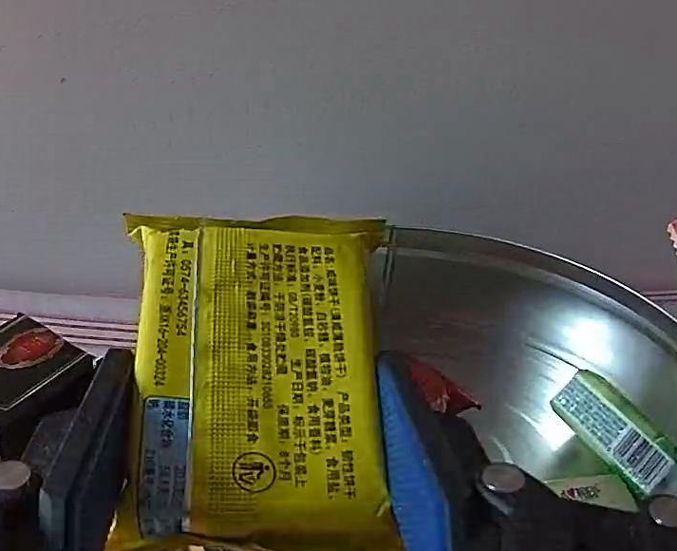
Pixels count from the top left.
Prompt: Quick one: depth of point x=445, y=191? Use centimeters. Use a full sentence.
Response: From where the picture was taken, point x=445, y=191 is about 38 centimeters away.

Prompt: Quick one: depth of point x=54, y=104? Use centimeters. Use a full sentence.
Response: From where the picture was taken, point x=54, y=104 is about 31 centimeters away.

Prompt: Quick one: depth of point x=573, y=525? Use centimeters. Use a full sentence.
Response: From where the picture was taken, point x=573, y=525 is about 8 centimeters away.

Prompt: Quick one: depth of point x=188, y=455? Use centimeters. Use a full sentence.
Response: From where the picture was taken, point x=188, y=455 is about 10 centimeters away.

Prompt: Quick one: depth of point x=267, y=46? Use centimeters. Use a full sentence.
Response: From where the picture was taken, point x=267, y=46 is about 32 centimeters away.

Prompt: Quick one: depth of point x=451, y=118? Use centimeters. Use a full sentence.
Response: From where the picture was taken, point x=451, y=118 is about 36 centimeters away.

